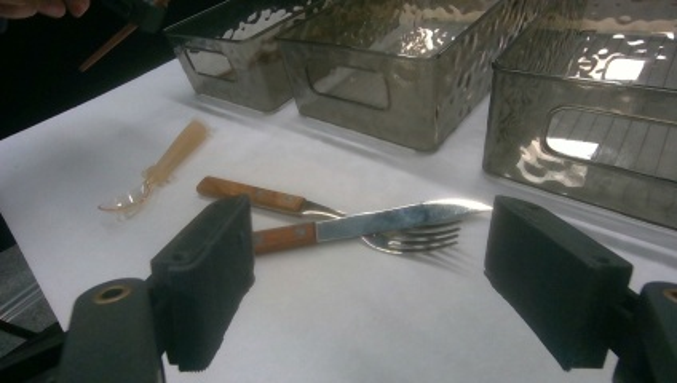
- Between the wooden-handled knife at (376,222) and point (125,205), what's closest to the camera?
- The wooden-handled knife at (376,222).
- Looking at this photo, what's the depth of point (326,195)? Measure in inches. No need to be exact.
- 10 in.
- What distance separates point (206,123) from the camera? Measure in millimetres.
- 369 mm.
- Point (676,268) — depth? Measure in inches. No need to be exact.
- 7 in.
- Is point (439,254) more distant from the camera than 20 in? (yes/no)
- No.
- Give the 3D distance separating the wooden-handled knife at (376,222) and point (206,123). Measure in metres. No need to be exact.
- 0.24 m.
